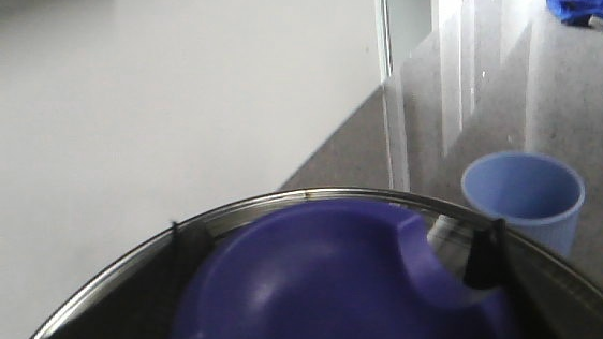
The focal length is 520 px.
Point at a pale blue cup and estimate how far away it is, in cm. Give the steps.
Position in the image: (530, 189)
Opposite edges: (473, 161), (577, 217)
Size in pixels = sqrt((577 - 473)^2 + (217 - 161)^2) = 118 px
True size ≈ 8.3 cm
Distance from the camera = focal length * true size / size in pixels = 520 * 8.3 / 118 = 36.6 cm
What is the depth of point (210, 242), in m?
0.106
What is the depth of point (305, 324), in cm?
8.8
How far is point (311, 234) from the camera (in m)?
0.098
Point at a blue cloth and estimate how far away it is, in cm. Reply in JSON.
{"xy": [573, 3], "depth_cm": 92.6}
